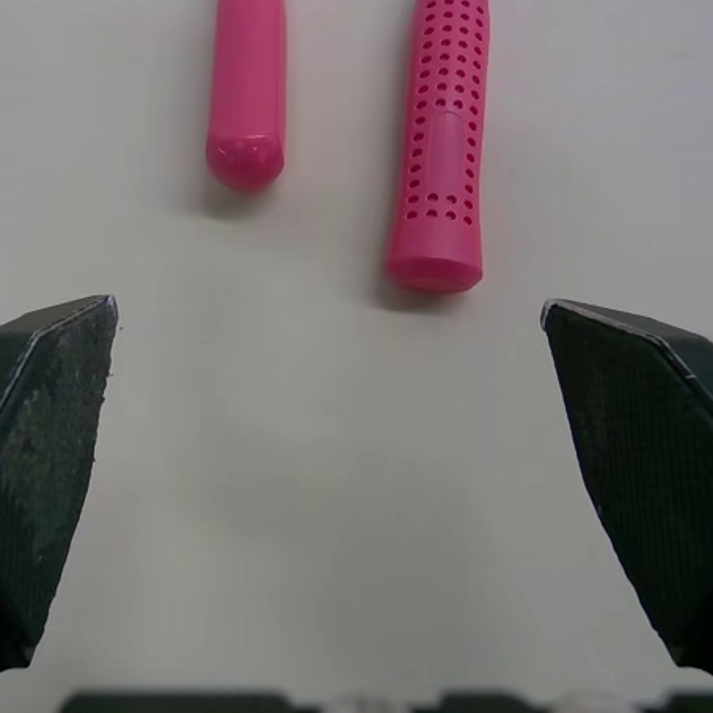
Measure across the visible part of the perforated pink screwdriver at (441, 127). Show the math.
Real size ≈ 2.0 cm
Edges: (405, 127), (482, 129)
Size in pixels = √((482 - 405)² + (129 - 127)²) = 77 px
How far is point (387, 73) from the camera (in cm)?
17.8
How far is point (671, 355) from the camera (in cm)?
6.8
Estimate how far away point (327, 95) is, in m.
0.177
